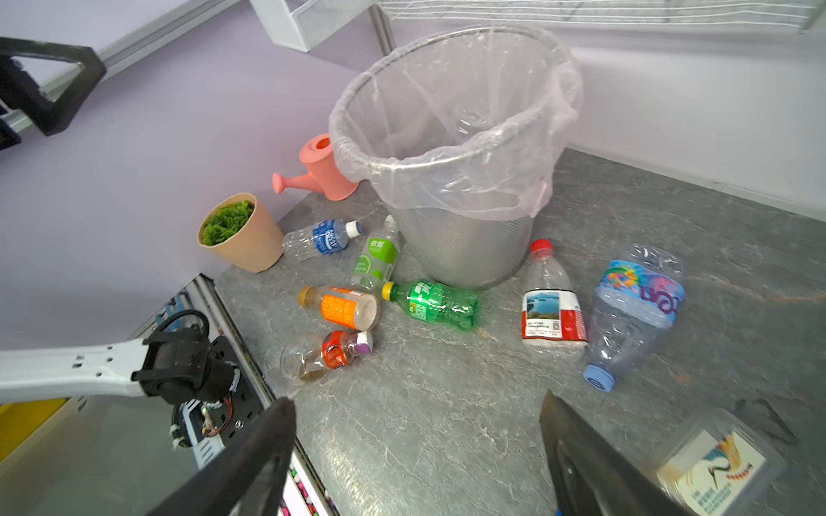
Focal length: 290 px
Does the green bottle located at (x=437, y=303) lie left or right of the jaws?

Right

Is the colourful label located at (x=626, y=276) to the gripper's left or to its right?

Right

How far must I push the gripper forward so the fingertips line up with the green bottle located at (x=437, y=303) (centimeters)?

29.4 cm

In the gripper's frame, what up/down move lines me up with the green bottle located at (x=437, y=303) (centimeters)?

17.2 cm down

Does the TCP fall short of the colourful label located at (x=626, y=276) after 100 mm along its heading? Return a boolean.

True

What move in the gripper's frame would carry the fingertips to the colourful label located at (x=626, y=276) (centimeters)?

28.2 cm to the right, 11.5 cm down, 27.4 cm forward

